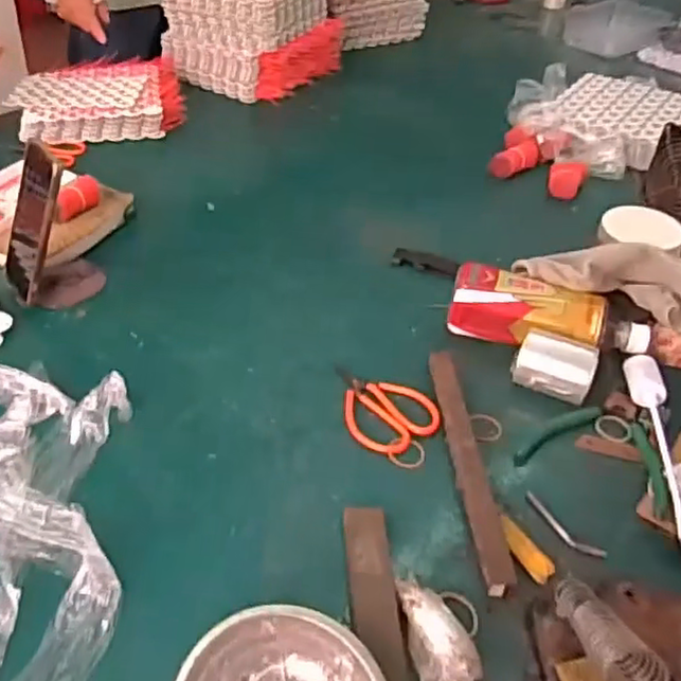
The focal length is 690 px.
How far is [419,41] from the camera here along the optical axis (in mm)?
1460

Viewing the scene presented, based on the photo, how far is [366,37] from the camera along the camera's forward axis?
1.400m

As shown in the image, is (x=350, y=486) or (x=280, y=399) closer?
(x=350, y=486)

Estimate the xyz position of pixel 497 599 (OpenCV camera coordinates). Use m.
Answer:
(0.107, 0.181, 0.538)

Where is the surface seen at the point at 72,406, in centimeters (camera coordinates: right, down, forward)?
(-24.5, 6.0, 61.7)

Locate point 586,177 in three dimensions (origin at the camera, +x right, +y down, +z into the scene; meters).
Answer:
(0.341, -0.233, 1.009)

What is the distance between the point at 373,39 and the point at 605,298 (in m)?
0.926

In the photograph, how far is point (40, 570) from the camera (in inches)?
19.76

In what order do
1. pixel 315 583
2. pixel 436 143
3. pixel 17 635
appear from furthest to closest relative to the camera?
1. pixel 436 143
2. pixel 315 583
3. pixel 17 635

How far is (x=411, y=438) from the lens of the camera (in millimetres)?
640

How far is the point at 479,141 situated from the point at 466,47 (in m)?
0.470

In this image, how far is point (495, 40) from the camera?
1456mm

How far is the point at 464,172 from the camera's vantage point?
1025 mm

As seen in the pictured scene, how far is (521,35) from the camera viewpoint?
1.449 m

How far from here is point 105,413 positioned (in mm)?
608

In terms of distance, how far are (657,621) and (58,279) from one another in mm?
630

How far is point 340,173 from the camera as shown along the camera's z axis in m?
1.011

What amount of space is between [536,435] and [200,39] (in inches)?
34.76

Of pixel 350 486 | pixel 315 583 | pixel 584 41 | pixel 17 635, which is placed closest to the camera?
pixel 17 635

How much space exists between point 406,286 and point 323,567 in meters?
0.363

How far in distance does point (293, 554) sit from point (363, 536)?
0.055 m

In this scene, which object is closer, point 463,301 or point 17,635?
point 17,635

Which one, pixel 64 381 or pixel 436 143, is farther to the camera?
pixel 436 143
